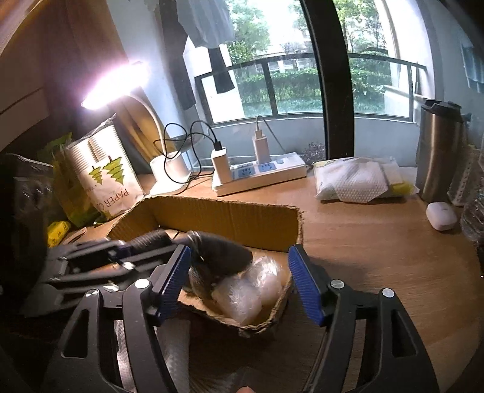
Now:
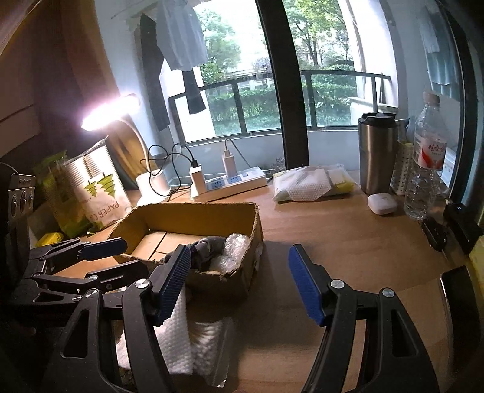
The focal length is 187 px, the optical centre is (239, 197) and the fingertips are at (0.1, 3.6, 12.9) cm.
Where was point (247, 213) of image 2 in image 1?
[287, 221]
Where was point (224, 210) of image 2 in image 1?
[255, 212]
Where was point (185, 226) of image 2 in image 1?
[202, 226]
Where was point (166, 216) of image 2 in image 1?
[178, 212]
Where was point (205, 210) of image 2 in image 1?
[228, 210]
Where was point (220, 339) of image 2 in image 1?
out of view
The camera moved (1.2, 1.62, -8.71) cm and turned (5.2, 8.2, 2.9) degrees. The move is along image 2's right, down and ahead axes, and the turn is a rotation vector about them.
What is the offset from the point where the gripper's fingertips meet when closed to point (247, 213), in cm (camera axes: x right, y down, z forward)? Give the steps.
Same point in image 1: (287, 221)
Lens distortion: small
Corrected for the turn = (287, 221) rotated by (-5.2, -8.2, -2.9) degrees = (261, 236)
Disparity in y = 236 - 213 = 23 px
Pixels from centre = 236 - 197 = 39 px
Depth = (focal length · move down - pixels from centre · move ahead) / disparity = (187 · 1.62 - 39 · (-8.71)) / 23 = (302.94 - (-339.69)) / 23 = 642.63 / 23 = 27.9 cm
Right of the camera = (x - centre x) · depth / focal length = (247 - 239) · 27.9 / 187 = 1.2 cm
Down from the camera = (y - centre y) · depth / focal length = (213 - 197) · 27.9 / 187 = 2.4 cm
Offset = (right, down, depth) - fingertips = (1.2, 2.4, 27.9) - (0.1, 3.6, 12.9) = (1.1, -1.2, 15.0) cm
Between the fingers? no
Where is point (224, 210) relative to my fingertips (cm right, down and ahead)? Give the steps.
Same point in image 1: (255, 212)
Lens distortion: small
Corrected for the turn = (255, 212) rotated by (-5.2, -8.2, -2.9) degrees = (229, 229)
Disparity in y = 229 - 210 = 19 px
Pixels from centre = 229 - 197 = 32 px
Depth = (focal length · move down - pixels from centre · move ahead) / disparity = (187 · 1.62 - 32 · (-8.71)) / 19 = (302.94 - (-278.72)) / 19 = 581.66 / 19 = 30.6 cm
Right of the camera = (x - centre x) · depth / focal length = (224 - 239) · 30.6 / 187 = -2.5 cm
Down from the camera = (y - centre y) · depth / focal length = (210 - 197) · 30.6 / 187 = 2.1 cm
Offset = (right, down, depth) - fingertips = (-2.5, 2.1, 30.6) - (0.1, 3.6, 12.9) = (-2.6, -1.5, 17.7) cm
Between the fingers? no
